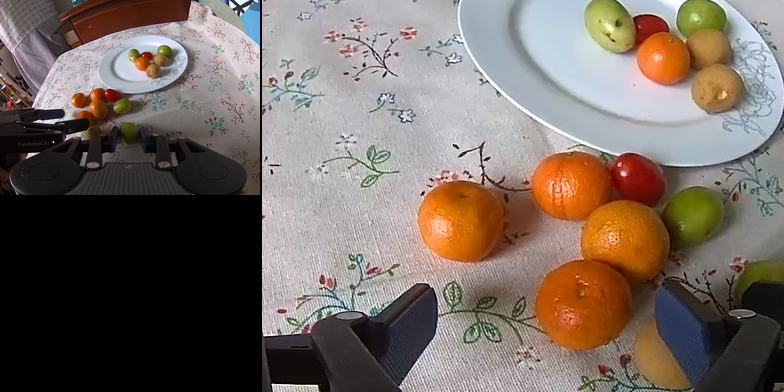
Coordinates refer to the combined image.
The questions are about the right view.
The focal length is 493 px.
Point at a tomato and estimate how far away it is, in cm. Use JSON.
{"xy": [638, 178], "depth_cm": 20.5}
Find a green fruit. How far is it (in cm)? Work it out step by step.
Position in the image: (692, 216)
Edge pixels: (685, 188), (704, 240)
Size in pixels = sqrt((704 - 685)^2 + (240 - 188)^2) = 55 px
Actual size ≈ 2.4 cm
Distance = focal length * actual size / size in pixels = 493 * 2.4 / 55 = 21.5 cm
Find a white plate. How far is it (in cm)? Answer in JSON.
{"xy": [497, 61], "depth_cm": 24.7}
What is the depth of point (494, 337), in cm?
17.4
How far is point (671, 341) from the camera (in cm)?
12.4
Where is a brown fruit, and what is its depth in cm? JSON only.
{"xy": [655, 361], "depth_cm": 16.2}
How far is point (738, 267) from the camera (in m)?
0.211
